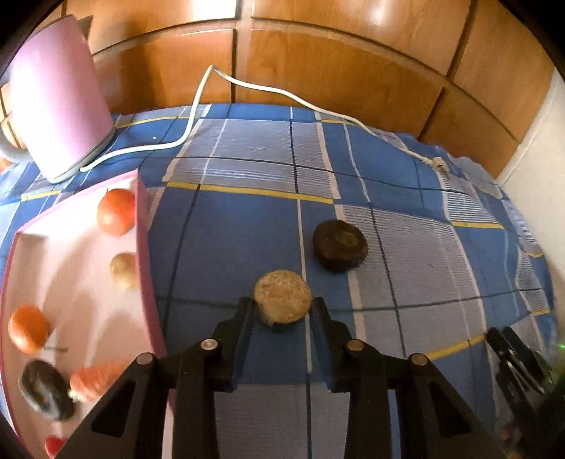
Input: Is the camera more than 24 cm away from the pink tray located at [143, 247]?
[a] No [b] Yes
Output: a
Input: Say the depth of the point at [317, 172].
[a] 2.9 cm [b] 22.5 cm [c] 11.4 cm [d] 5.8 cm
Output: b
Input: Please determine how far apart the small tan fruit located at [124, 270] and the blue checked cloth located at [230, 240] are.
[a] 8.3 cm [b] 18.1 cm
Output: a
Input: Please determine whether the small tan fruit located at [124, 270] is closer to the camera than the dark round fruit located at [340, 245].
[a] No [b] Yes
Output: b
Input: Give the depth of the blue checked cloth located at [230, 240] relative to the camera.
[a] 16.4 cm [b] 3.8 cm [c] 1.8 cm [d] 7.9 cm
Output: a
